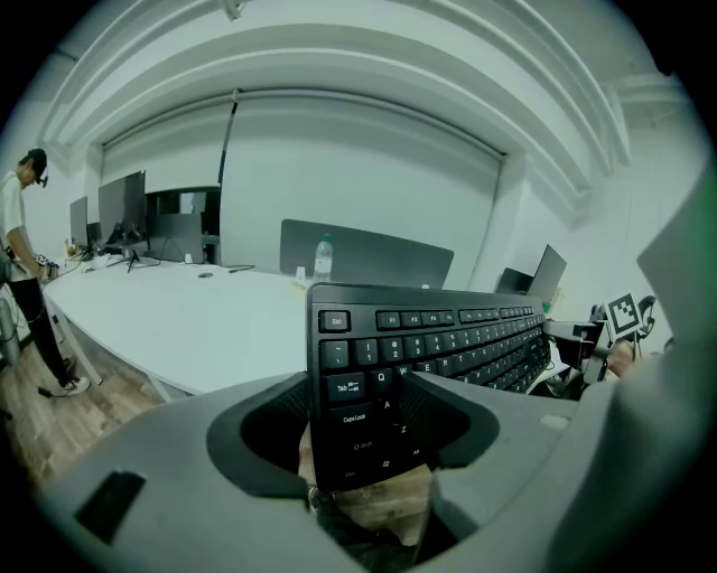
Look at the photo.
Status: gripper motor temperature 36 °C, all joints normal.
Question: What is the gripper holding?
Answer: A black computer keyboard

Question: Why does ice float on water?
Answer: Ice is less dense than liquid water because its molecules spread out as it freezes.

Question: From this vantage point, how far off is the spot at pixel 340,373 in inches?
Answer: roughly 3.9 inches

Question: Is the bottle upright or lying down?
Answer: Upright

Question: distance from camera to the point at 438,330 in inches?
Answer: roughly 4.6 inches

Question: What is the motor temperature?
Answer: 36 °C

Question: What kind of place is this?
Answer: An office

